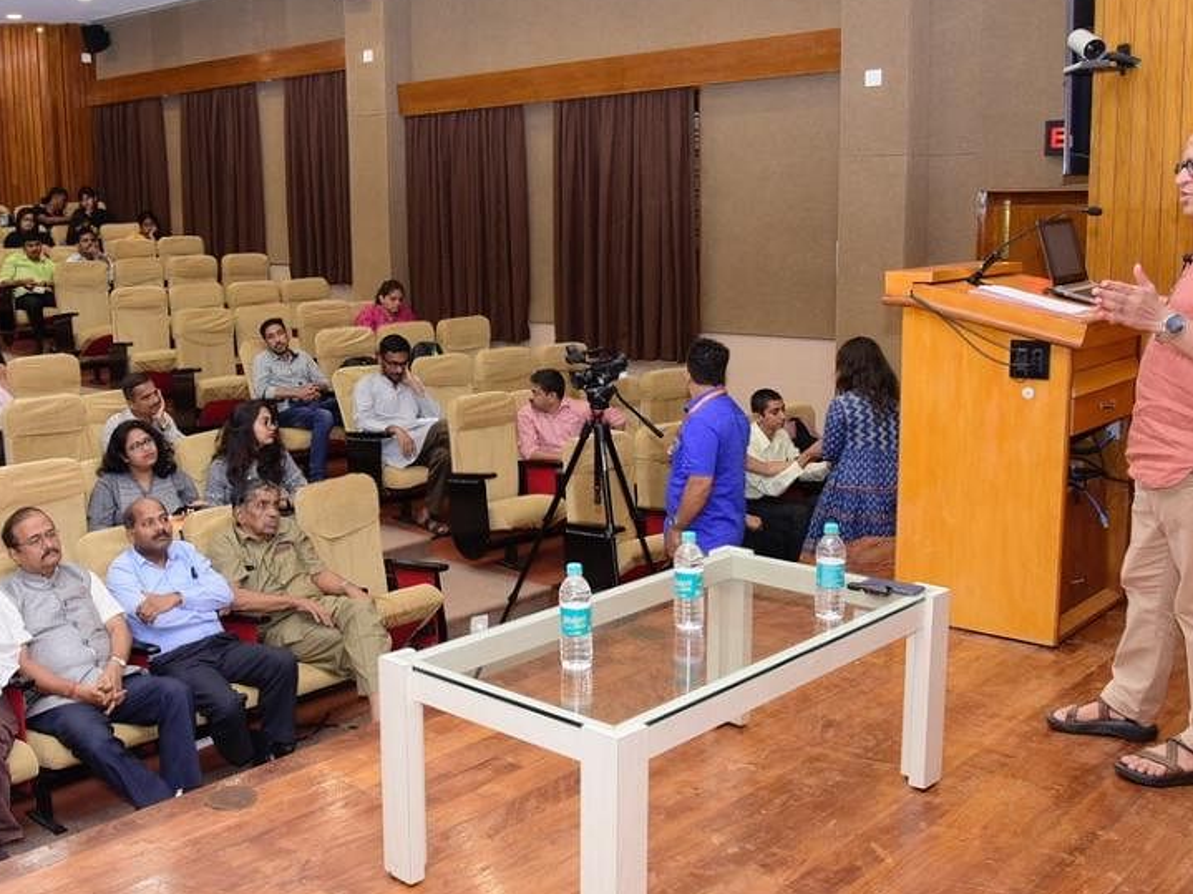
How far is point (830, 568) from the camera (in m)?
3.06
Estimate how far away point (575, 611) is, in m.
2.78
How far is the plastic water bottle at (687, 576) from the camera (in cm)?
302.7
